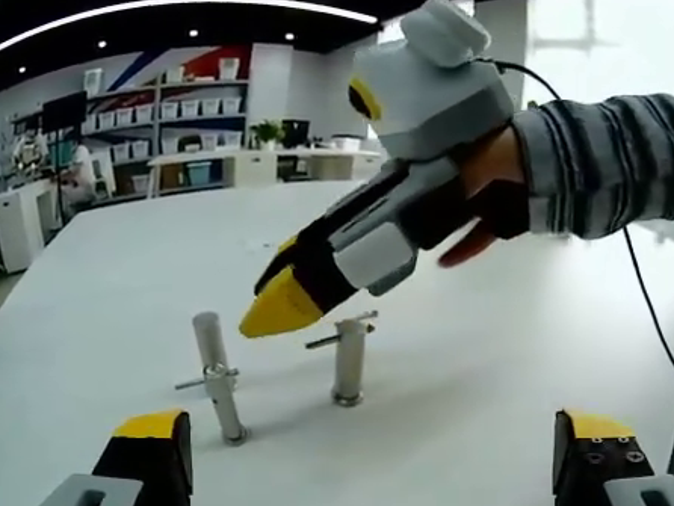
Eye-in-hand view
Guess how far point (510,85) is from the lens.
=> 224.9cm
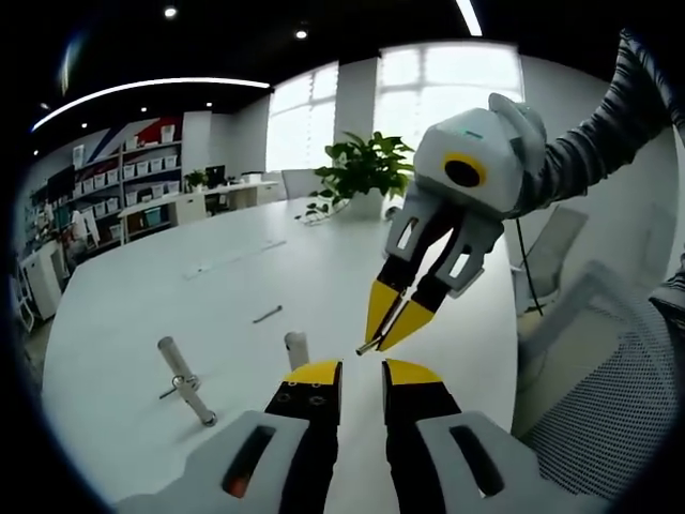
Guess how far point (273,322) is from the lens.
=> 29.1cm
